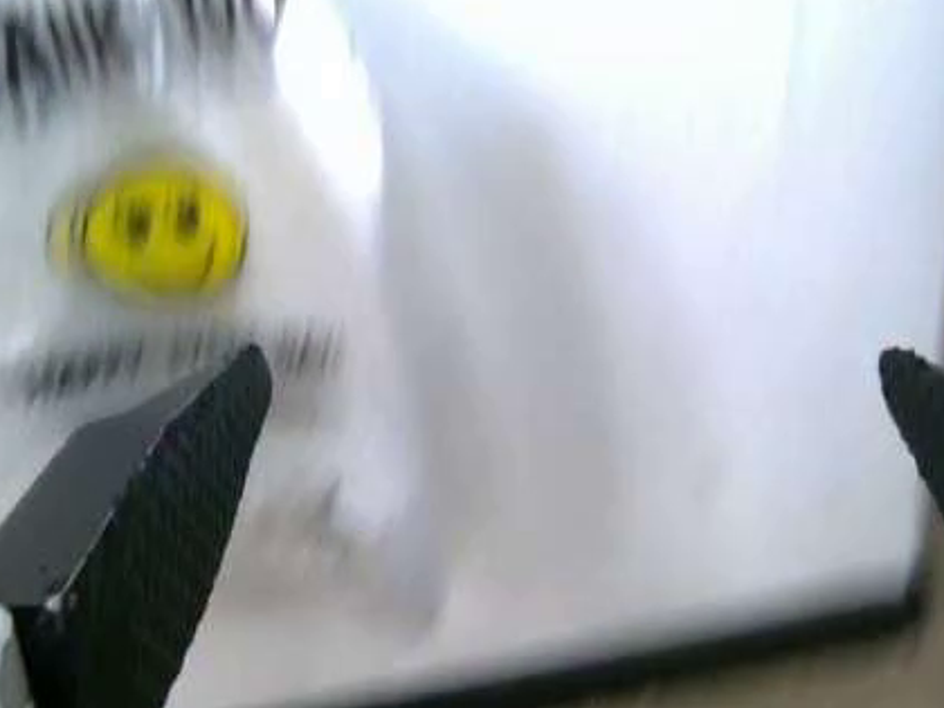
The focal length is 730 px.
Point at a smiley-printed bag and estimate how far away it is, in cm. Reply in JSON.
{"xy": [93, 169], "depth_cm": 40.7}
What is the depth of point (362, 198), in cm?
36.1
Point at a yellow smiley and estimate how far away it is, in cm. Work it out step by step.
Position in the image: (158, 232)
Edge pixels: (50, 225), (246, 225)
Span in pixels = 246 - 50 = 196 px
Physical span: about 11.5 cm
Depth = focal length * physical span / span in pixels = 730 * 11.5 / 196 = 42.8 cm
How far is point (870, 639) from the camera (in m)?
0.618
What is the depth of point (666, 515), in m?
0.556
